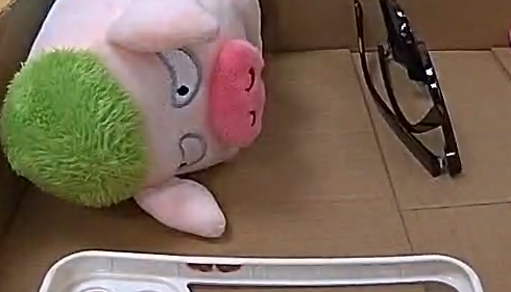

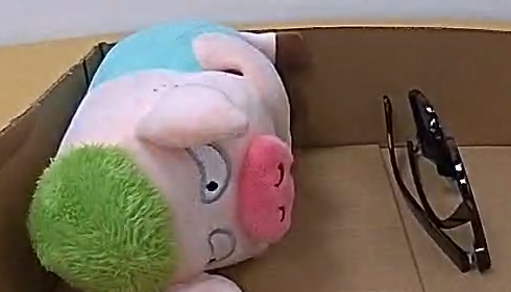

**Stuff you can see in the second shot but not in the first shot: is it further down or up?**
up

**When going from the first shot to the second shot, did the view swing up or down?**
up

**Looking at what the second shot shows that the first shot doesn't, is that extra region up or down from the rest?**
up

